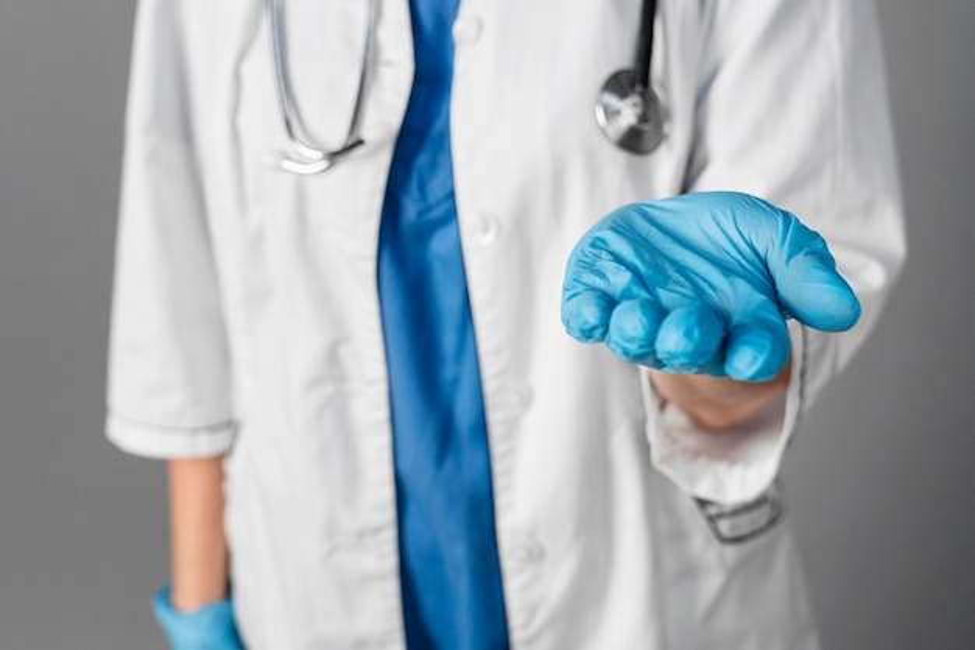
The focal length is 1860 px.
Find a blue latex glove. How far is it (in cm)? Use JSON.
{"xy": [703, 286], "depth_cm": 85.2}
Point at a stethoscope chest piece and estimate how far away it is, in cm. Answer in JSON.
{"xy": [631, 113], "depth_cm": 94.6}
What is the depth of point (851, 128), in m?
0.961
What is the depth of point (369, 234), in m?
0.974
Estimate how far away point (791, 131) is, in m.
0.952
